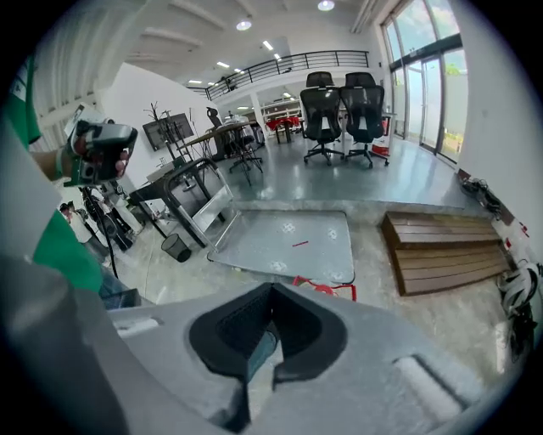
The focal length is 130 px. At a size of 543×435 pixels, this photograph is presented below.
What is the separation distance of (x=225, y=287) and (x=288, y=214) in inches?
33.34

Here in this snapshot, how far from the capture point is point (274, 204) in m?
1.241

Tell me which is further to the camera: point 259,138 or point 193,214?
point 259,138

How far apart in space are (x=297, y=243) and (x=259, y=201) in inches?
23.43

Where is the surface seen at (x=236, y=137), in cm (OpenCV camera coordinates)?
(-61.3, -137.3, 185.6)

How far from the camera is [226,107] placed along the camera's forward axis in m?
4.926

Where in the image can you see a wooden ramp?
(440, 251)

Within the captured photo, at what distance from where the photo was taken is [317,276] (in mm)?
700

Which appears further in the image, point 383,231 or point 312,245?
point 383,231

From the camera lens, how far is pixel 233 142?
1869mm

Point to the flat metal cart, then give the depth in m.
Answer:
(288, 241), 0.951 m

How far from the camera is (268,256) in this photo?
0.890 m

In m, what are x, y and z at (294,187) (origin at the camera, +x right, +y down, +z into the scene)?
(0.229, -0.353, 1.336)

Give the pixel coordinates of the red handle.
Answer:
(327, 289)

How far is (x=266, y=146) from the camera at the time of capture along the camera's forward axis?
143.72 inches

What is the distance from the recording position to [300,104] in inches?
179.55

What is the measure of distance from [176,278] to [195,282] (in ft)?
0.953

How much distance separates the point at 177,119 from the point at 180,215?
314.4 cm

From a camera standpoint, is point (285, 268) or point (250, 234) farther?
point (250, 234)

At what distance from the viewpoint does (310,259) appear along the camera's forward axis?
0.797m
